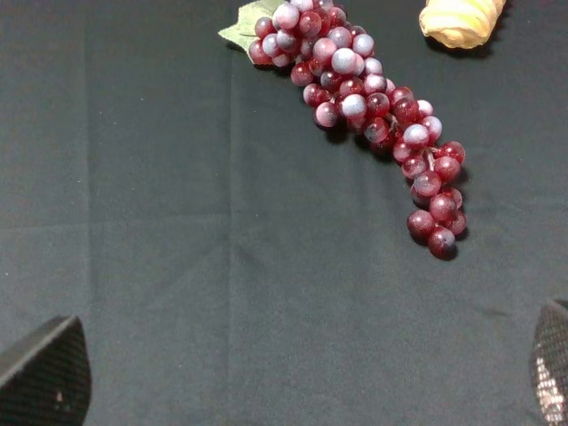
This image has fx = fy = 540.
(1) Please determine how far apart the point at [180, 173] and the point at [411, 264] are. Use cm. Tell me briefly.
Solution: Measured in 3D, the distance from the point at [180, 173] to the point at [411, 264] is 18.4 cm.
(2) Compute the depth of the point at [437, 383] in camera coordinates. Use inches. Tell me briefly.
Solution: The distance from the camera to the point at [437, 383] is 13.1 in.
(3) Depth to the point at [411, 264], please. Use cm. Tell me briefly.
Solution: In camera coordinates, the point at [411, 264] has a depth of 37.5 cm.
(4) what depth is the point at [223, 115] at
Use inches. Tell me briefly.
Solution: Measured from the camera, the point at [223, 115] is 17.5 in away.
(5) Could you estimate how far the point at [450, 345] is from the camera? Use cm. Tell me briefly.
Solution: The point at [450, 345] has a depth from the camera of 34.6 cm.
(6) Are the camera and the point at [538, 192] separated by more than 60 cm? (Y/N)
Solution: N
